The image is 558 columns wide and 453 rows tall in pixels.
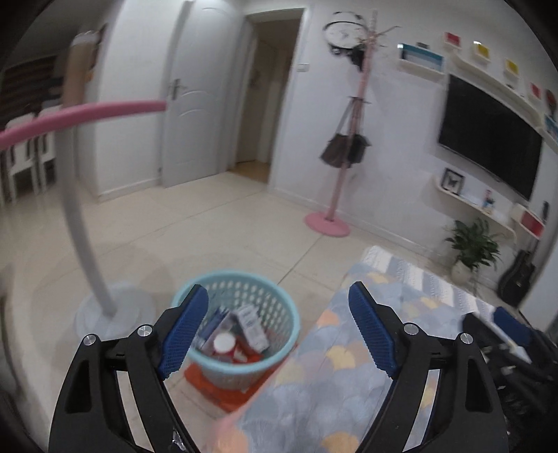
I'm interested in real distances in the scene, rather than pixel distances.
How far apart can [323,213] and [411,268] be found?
125.8cm

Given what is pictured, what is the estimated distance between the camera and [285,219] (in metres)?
1.63

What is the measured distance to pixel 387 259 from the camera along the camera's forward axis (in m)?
0.59

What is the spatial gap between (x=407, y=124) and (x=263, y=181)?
5.308ft

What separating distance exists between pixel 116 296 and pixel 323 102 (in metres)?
1.89

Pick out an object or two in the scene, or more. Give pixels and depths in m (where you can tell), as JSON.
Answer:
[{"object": "pink coat rack", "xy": [327, 223], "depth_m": 1.638}, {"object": "light blue plastic basket", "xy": [291, 315], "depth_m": 0.434}, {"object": "white-capped bottle", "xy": [223, 343], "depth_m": 0.412}, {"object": "white curved pole", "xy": [87, 244]}]

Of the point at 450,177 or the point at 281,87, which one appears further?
the point at 281,87

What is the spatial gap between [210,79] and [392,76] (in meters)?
1.64

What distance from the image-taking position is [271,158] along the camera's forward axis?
330.6 cm

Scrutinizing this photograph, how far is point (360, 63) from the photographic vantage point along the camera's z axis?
3.593 feet

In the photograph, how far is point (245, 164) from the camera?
3056 millimetres

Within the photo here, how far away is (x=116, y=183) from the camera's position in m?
1.39

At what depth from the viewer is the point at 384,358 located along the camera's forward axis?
66 mm

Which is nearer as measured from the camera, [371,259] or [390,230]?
[371,259]

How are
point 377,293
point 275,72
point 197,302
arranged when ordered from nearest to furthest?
1. point 197,302
2. point 377,293
3. point 275,72

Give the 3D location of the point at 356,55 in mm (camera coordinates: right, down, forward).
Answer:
(547, -1250, 1069)

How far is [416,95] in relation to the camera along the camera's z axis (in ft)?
3.74

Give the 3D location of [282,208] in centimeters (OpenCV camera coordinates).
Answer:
(2.9, -19.1, 180.0)
